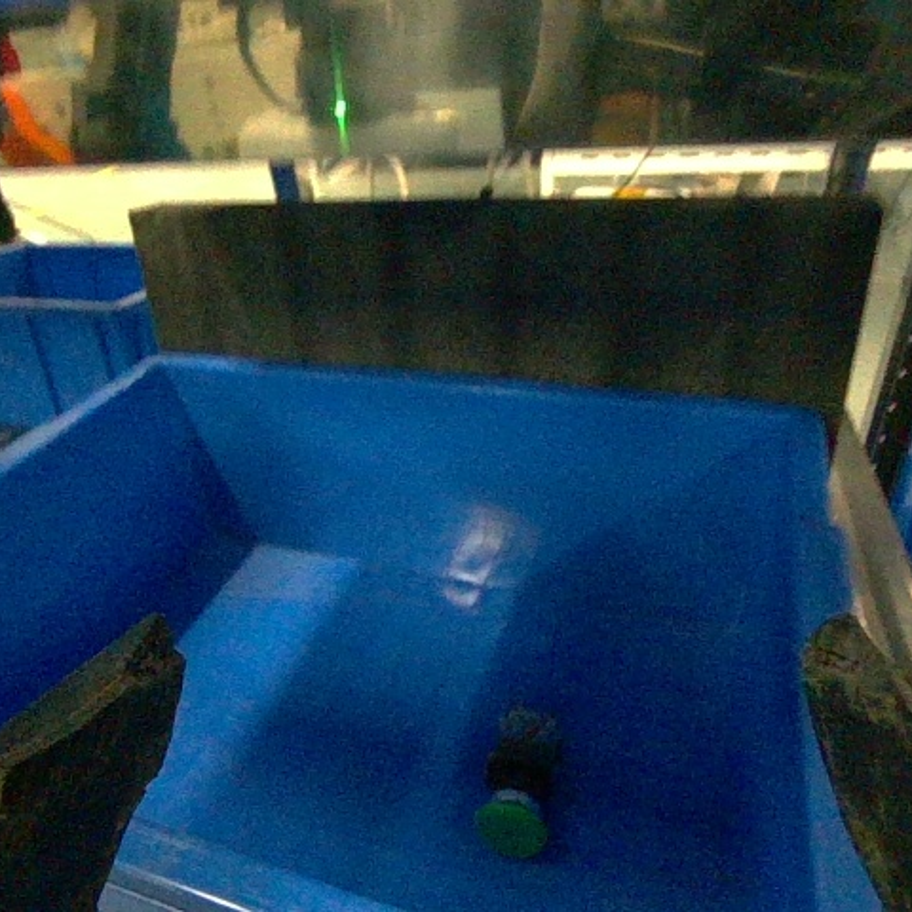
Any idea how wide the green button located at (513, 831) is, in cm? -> Roughly 4 centimeters.
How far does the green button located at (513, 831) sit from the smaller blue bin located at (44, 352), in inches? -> 30 inches
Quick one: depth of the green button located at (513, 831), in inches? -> Roughly 15 inches.
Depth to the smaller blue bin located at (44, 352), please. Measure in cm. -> 88 centimeters or so.
